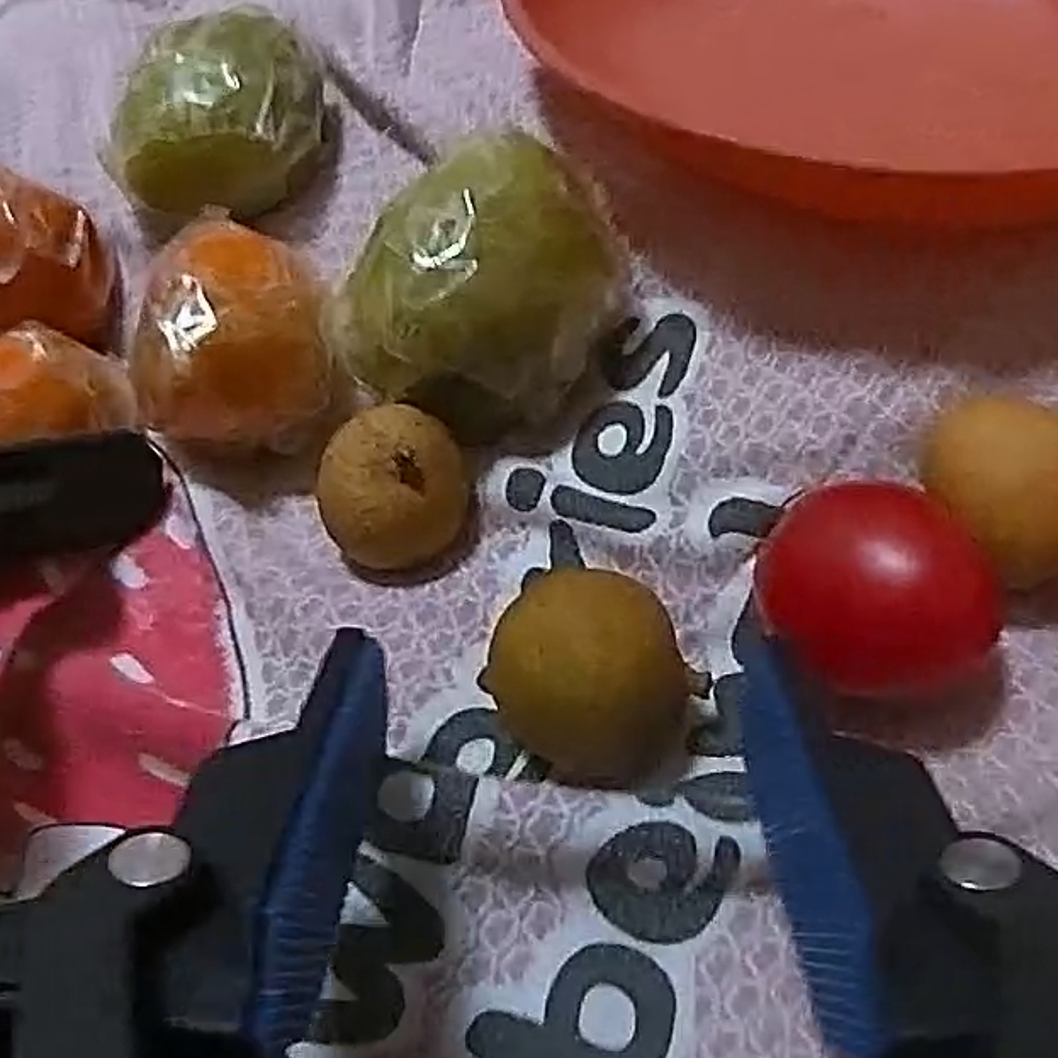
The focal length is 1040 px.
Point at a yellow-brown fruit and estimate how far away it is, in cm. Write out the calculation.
Location: (585, 673)
Endpoints: (498, 719), (678, 636)
Size in pixels = √((678 − 498)² + (719 − 636)²) = 198 px
Physical size ≈ 2.5 cm
Distance from the camera = focal length × physical size ÷ size in pixels = 1040 × 2.5 ÷ 198 = 13.1 cm
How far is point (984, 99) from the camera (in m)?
0.188
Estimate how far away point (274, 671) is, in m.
0.143
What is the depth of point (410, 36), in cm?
23.4
